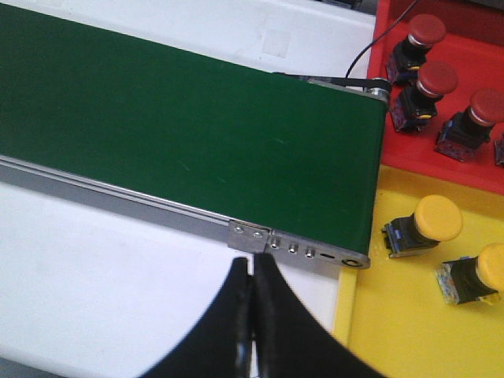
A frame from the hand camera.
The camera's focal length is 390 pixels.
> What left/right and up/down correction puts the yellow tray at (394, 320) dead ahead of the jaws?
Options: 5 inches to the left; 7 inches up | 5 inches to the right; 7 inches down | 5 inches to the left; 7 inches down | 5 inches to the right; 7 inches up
5 inches to the right; 7 inches down
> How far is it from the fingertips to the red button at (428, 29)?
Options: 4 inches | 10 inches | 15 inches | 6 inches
15 inches
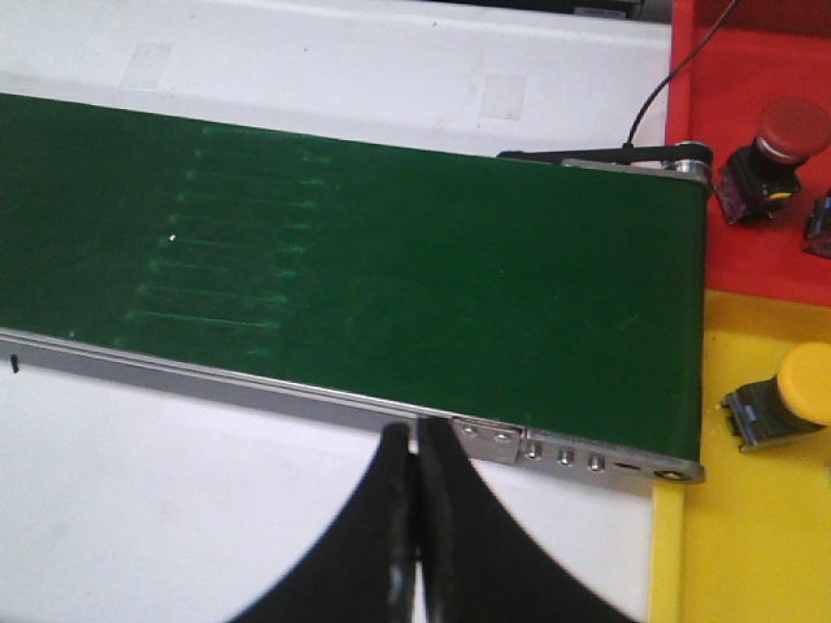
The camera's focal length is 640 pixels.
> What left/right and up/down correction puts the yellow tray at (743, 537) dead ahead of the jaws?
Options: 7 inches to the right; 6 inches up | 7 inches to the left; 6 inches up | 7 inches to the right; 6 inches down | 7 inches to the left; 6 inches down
7 inches to the right; 6 inches down
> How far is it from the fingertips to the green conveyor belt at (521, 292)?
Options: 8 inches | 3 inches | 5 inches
8 inches
